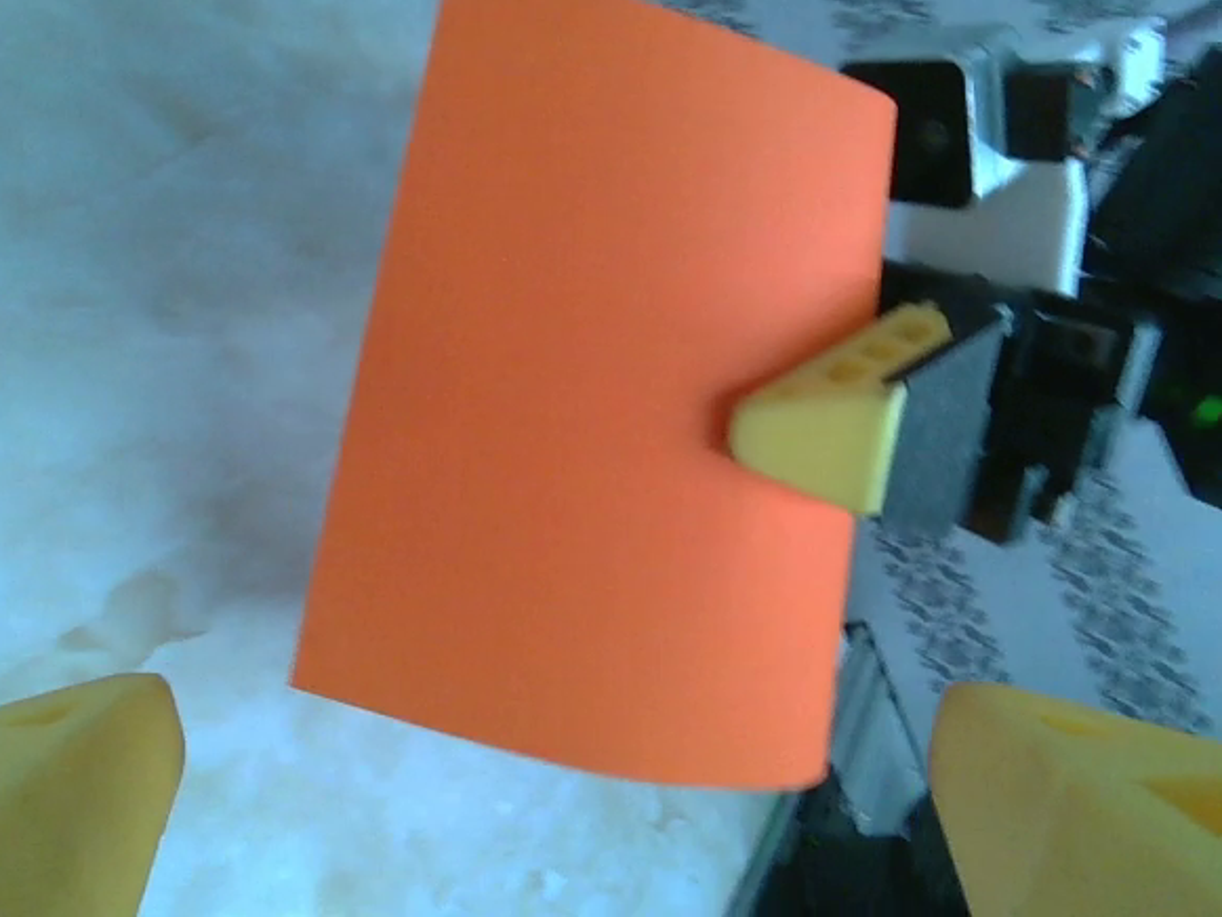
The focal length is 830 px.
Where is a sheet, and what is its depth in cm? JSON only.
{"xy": [606, 457], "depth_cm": 19.6}
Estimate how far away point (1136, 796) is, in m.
0.07
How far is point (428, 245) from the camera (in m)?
0.18
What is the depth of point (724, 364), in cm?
19.8
